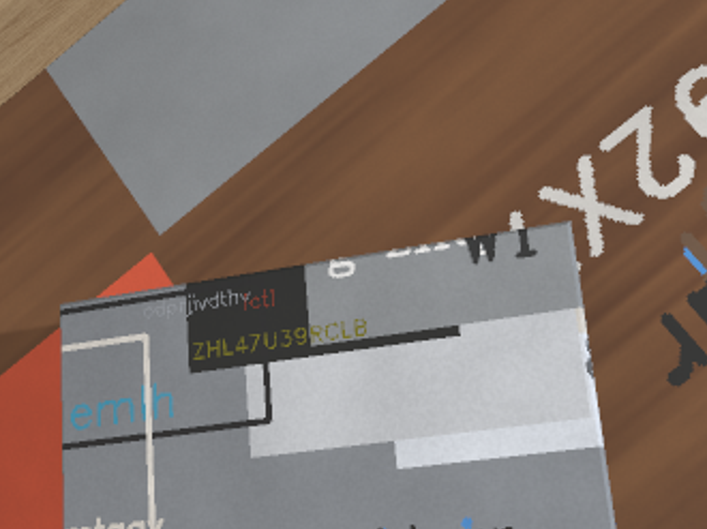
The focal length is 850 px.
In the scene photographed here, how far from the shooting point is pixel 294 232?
22.3 cm

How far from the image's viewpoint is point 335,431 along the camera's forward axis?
157 millimetres

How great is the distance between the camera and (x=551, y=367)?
149 mm

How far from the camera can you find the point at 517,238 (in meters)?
0.156

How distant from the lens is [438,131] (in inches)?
8.60

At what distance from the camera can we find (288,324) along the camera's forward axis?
0.542 feet

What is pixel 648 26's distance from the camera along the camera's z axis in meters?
0.209

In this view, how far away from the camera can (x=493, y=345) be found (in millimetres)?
153
